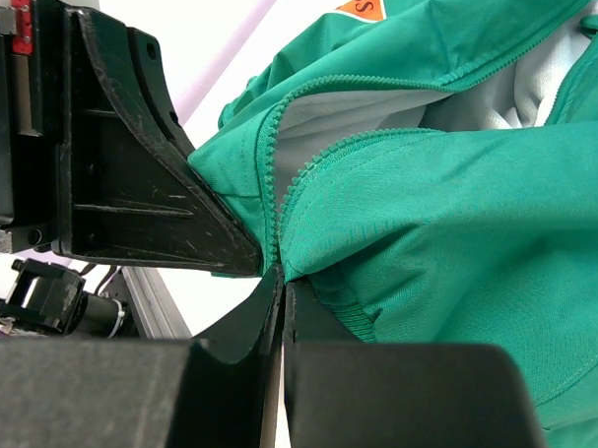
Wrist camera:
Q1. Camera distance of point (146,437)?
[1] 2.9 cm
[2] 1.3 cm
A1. 1

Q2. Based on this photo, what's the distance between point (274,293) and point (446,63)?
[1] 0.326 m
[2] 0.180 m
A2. 2

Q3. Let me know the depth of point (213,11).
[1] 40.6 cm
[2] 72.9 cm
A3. 2

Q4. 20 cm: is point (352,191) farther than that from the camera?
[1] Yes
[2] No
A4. 2

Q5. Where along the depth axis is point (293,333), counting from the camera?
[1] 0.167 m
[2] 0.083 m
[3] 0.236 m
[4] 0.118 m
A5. 2

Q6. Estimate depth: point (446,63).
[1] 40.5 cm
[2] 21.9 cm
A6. 2

